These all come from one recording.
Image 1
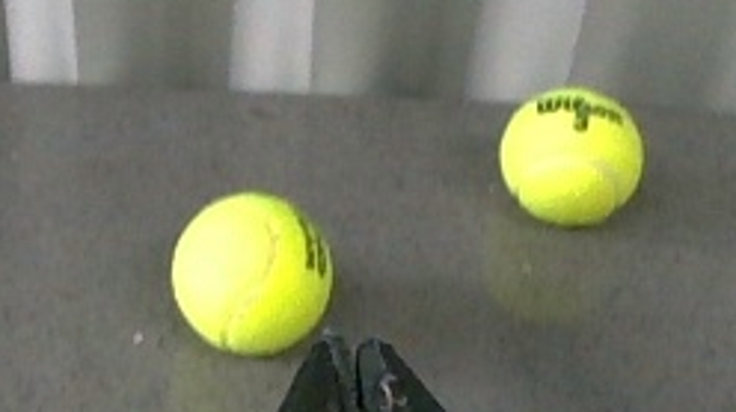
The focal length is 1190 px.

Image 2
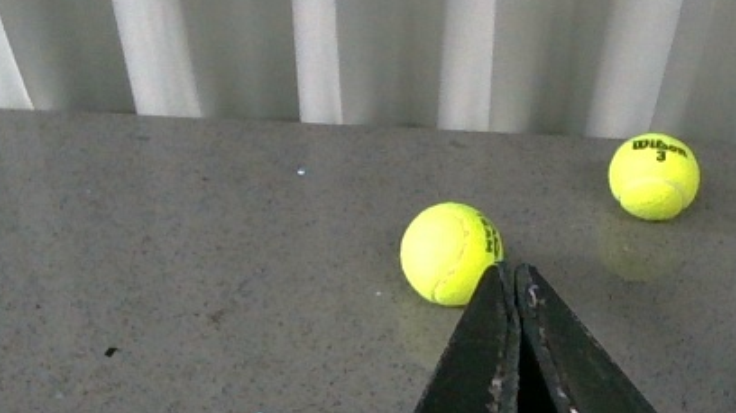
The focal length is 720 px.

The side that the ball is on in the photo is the right.
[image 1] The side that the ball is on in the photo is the left.
